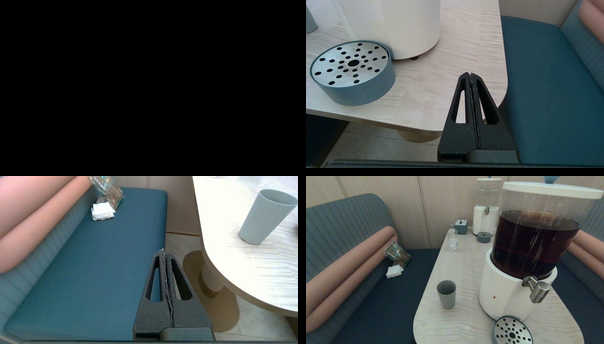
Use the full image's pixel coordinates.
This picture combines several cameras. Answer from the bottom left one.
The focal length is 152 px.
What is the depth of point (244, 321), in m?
1.06
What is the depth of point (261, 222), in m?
0.34
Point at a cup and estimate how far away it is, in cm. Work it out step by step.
Position in the image: (265, 219)
Edges: (253, 203), (276, 226)
Span in the image = √((276 − 253)² + (226 − 203)²) = 33 px
Physical span ≈ 7.3 cm
Distance = focal length × physical span / span in the image = 152 × 7.3 / 33 = 33.6 cm
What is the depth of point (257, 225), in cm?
35.2
